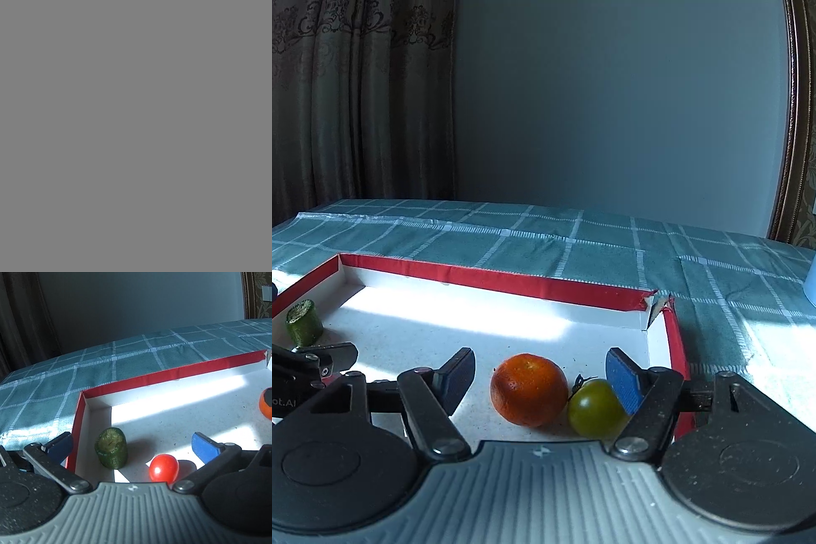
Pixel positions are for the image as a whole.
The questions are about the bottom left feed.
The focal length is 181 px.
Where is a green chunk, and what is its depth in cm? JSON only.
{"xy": [111, 448], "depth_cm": 15.8}
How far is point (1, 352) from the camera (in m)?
0.722
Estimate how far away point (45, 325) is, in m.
1.089
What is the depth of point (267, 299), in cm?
72.2
